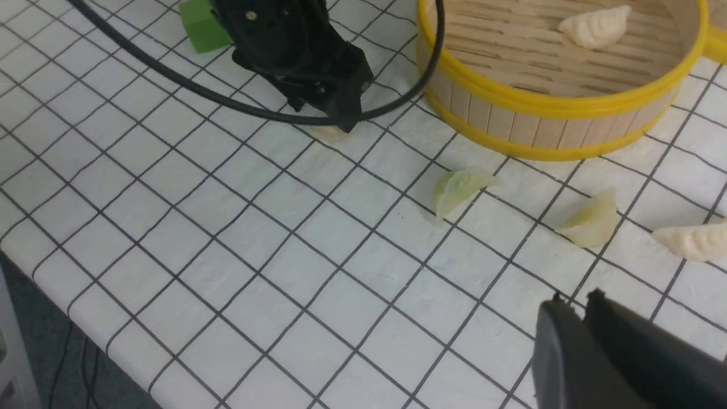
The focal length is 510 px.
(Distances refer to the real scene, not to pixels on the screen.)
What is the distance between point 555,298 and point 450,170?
0.127 m

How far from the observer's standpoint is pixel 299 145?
43.4 centimetres

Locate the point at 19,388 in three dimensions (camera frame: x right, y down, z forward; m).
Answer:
(-0.337, 0.166, 0.488)

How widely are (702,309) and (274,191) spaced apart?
1.038 feet

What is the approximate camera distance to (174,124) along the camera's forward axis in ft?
1.491

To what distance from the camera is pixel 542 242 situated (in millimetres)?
377

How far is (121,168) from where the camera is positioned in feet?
1.425

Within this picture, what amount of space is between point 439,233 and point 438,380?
0.107 meters

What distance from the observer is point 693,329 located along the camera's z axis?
336 millimetres

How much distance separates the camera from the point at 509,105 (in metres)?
0.371

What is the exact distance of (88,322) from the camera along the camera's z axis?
14.64 inches

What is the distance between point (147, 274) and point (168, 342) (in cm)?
5.8

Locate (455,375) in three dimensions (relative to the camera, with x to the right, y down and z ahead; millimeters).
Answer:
(52, 104, 333)

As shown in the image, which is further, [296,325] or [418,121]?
[418,121]

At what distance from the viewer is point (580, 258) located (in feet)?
1.207

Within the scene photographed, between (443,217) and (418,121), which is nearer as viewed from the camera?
(443,217)

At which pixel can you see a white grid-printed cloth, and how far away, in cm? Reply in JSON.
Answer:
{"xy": [171, 238], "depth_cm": 39.8}

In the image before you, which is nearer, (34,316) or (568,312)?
(568,312)
